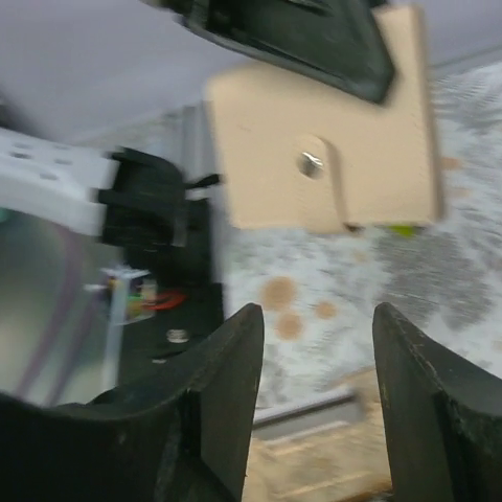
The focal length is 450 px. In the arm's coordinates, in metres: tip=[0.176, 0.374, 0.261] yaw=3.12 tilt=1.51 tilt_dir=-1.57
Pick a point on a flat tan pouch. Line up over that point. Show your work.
Flat tan pouch: at (321, 157)
Spot straight below the gripper: (398, 467)
Gap right in the image ≈ 0.003 m
Gap up in the image ≈ 0.069 m
Image right, in the arm's axes = (cos(yaw), sin(yaw)) = (cos(3.12), sin(3.12)) = (-1.000, 0.022)
Image up, in the arm's axes = (-sin(yaw), cos(yaw)) = (-0.022, -1.000)
Move = gap right · image right + gap up · image up = 0.003 · (-1.000, 0.022) + 0.069 · (-0.022, -1.000) = (-0.005, -0.069) m
Target = tip + move = (0.176, 0.374) + (-0.005, -0.069) = (0.171, 0.305) m
Distance to move = √((-0.005)² + (-0.069)²) = 0.069 m
Lined up already (within 0.02 m)? 0.069 ≥ 0.02, so no
